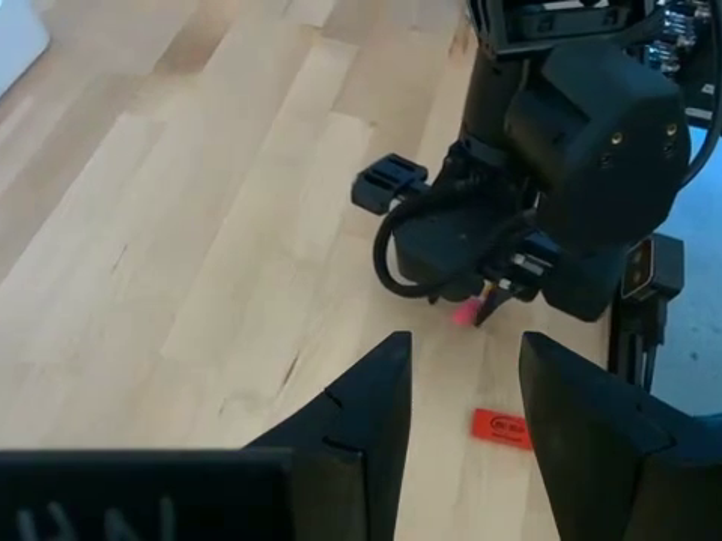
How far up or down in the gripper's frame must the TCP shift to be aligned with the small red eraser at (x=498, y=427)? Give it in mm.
down 166 millimetres
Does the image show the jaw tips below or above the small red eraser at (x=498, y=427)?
above
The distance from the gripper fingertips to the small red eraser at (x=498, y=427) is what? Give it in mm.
roughly 259 millimetres
